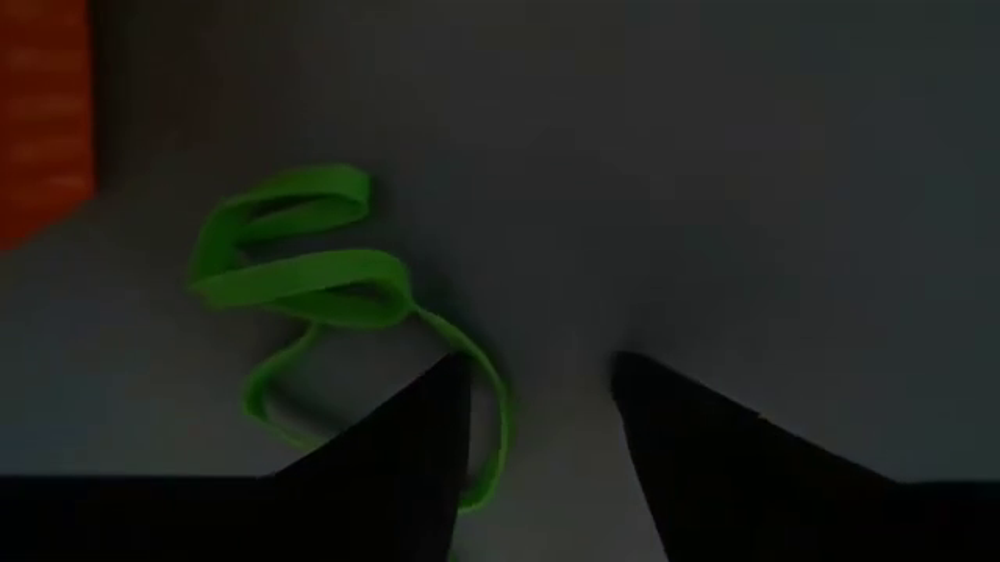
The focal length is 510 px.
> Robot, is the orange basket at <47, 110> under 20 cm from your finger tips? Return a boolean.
True
